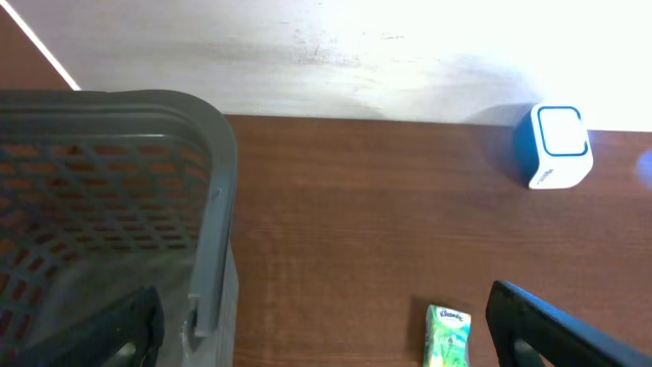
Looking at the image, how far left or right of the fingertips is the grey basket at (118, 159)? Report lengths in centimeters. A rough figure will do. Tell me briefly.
About 18 centimeters to the left.
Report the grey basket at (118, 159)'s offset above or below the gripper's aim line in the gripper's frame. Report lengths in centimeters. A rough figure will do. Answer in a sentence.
Go 3 centimeters down.
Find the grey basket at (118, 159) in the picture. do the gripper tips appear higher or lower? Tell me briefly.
The gripper tips are lower in the picture.
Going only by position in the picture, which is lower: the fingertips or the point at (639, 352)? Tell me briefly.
The point at (639, 352) is lower in the picture.
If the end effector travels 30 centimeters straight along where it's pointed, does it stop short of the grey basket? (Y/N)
N
